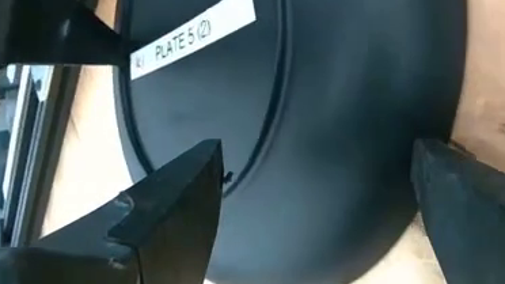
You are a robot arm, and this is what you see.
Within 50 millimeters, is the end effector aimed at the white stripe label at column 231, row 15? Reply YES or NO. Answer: YES.
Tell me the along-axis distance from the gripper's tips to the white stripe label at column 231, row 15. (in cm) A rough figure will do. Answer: Around 6 centimeters.
